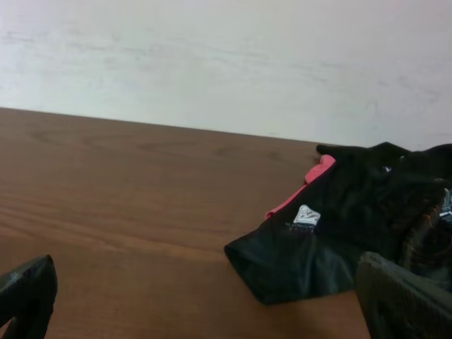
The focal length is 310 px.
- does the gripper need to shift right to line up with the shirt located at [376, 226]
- Yes.
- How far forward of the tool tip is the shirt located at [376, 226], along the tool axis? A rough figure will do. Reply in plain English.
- The shirt located at [376, 226] lies ahead of the gripper tips, along the gripper axis, by 23 centimeters.
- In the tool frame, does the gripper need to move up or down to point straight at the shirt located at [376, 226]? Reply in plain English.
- In the gripper's frame, the vertical direction toward the shirt located at [376, 226] is down.
